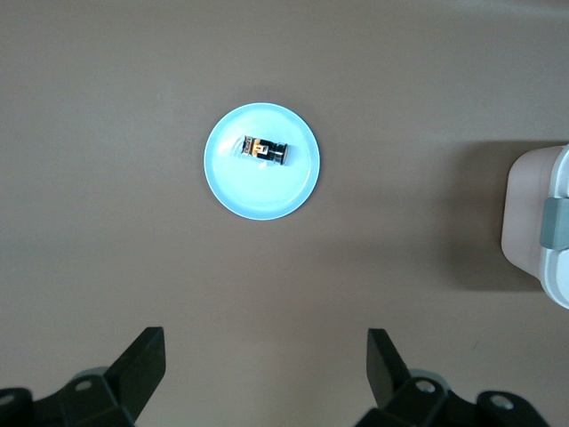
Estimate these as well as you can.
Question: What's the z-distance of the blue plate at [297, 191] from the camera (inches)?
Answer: Roughly 22 inches.

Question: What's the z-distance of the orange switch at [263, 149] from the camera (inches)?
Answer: Roughly 21 inches.

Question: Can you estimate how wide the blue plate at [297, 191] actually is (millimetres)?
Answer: That'd be about 185 millimetres.

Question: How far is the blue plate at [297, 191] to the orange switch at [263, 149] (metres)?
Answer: Estimated: 0.09 metres.

